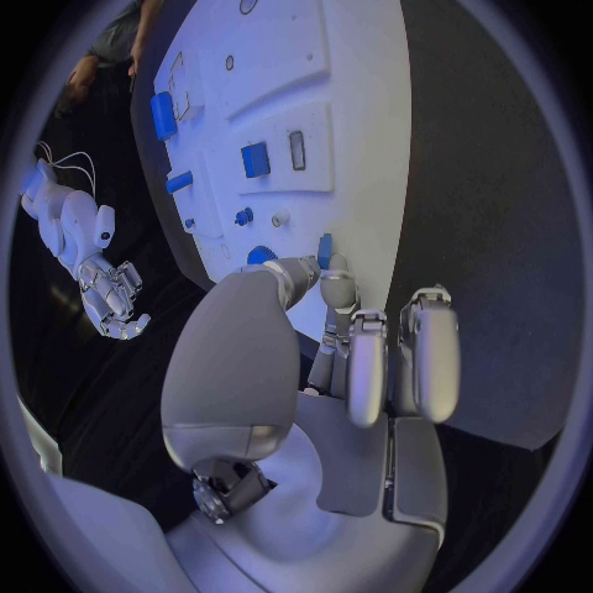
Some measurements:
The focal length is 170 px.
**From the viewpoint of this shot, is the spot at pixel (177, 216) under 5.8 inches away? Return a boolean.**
False

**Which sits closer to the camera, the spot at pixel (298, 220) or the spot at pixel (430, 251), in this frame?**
The spot at pixel (430, 251).

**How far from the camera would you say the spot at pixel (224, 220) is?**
8.8 inches.

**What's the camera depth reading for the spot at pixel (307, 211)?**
5.6 inches.

